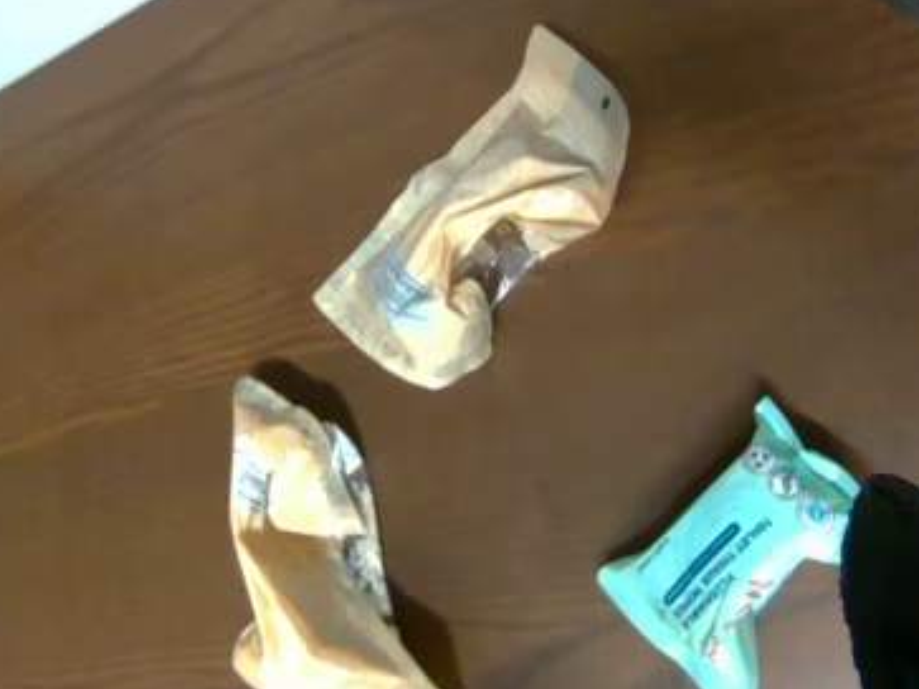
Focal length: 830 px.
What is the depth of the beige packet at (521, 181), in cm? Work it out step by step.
Physical size: about 20.5 cm
Opposite edges: (376, 358), (607, 78)
Size in the image = sqrt((607 - 376)^2 + (358 - 78)^2) = 363 px
Distance = focal length * physical size / size in the image = 830 * 20.5 / 363 = 46.9 cm
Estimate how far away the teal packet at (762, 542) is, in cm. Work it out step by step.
Physical size: about 11.4 cm
Opposite edges: (659, 650), (836, 465)
Size in the image = sqrt((836 - 659)^2 + (650 - 465)^2) = 256 px
Distance = focal length * physical size / size in the image = 830 * 11.4 / 256 = 37.0 cm
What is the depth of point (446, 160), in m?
0.518
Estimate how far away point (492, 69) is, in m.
0.530
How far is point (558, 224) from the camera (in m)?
0.430
